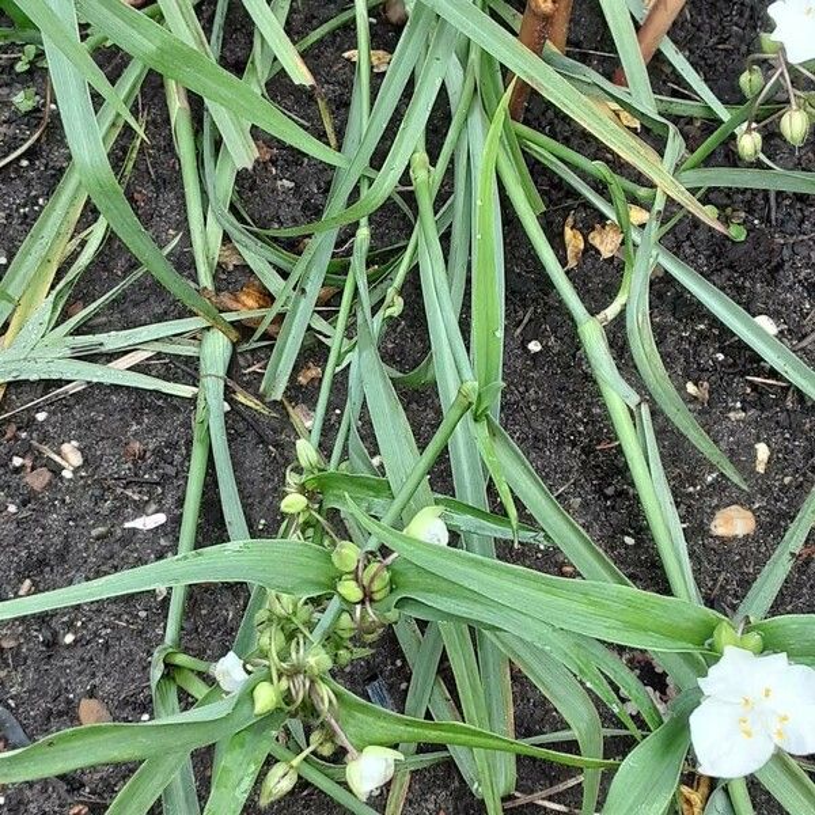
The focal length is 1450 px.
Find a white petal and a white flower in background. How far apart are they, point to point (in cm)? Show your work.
White petal: pixel (742, 674), depth ≈ 39.9 cm
White flower in background: pixel (371, 770), depth ≈ 39.2 cm
Gap in the image plane ≈ 10.5 cm
Depth gap = 39.9 − 39.2 = 0.7 cm
Straight-line distance = √(gap in the image plane² + depth gap²) = √(10.5² + 0.7²) = 10.5 cm
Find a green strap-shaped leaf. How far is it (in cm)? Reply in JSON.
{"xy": [435, 732], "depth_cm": 39.1}
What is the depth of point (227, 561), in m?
0.413
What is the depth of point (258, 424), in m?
0.590
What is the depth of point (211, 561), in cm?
41.4
